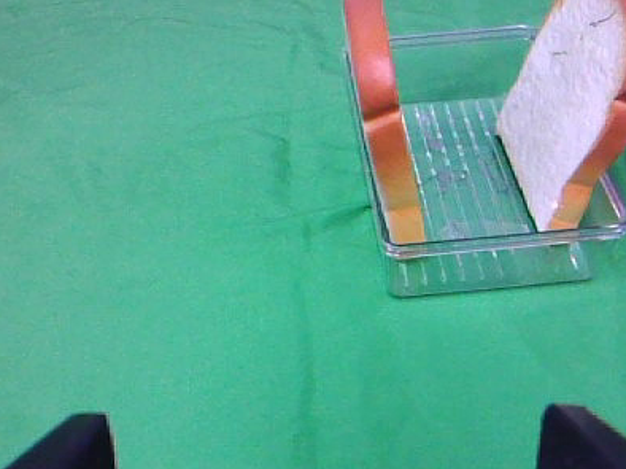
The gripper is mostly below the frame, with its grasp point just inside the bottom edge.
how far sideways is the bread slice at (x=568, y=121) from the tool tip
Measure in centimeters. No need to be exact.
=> right by 14
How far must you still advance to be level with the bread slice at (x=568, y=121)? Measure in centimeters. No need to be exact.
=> 33
